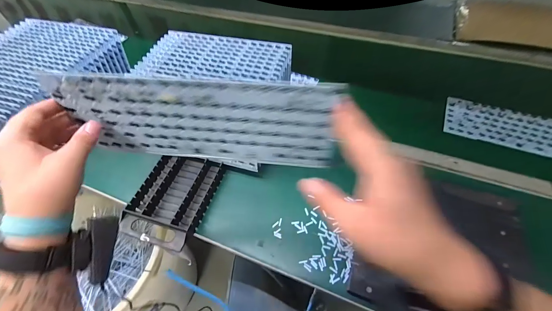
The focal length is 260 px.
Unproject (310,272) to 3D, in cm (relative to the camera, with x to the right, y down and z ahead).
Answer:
(5.6, 19.2, 42.1)

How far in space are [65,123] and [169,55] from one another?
0.320 metres

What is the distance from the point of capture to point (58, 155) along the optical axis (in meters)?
0.255

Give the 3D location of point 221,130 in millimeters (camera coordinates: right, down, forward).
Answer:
(-62, -29, 293)

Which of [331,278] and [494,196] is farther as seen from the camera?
[494,196]

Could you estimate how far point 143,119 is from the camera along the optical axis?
29.8 cm

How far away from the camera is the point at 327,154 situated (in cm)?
30.3

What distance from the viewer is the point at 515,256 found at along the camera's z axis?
15.58 inches

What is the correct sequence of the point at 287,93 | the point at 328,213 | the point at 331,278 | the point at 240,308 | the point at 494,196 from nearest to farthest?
the point at 328,213 < the point at 287,93 < the point at 331,278 < the point at 494,196 < the point at 240,308

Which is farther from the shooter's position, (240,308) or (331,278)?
(240,308)

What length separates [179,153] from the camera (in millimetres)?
340

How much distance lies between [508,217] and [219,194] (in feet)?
1.672

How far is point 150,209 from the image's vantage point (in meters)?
0.486

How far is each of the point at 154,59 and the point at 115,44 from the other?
177 mm

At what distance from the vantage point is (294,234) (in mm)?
461

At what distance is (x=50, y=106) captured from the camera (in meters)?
0.286

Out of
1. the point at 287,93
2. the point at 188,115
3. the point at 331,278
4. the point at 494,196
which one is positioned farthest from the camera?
the point at 494,196

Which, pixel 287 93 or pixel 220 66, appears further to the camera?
pixel 220 66

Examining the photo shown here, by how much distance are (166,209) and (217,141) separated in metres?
0.286

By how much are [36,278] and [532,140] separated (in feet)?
2.806

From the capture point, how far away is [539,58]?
685 mm

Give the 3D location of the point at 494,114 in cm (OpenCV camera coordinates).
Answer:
(51.9, -9.8, 60.6)

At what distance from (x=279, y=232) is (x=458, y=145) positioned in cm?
41.6
